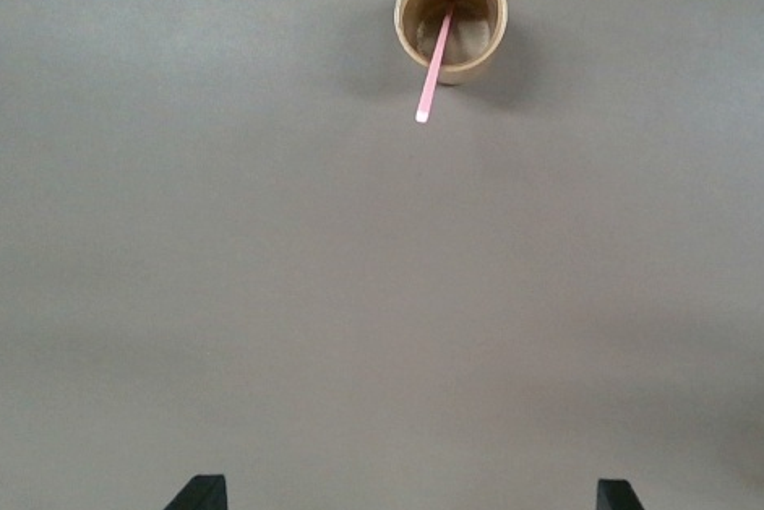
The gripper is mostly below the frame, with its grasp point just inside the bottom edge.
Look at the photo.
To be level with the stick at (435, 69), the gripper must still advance 320 mm.
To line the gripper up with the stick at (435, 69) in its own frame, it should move 4 mm to the left and 167 mm up.
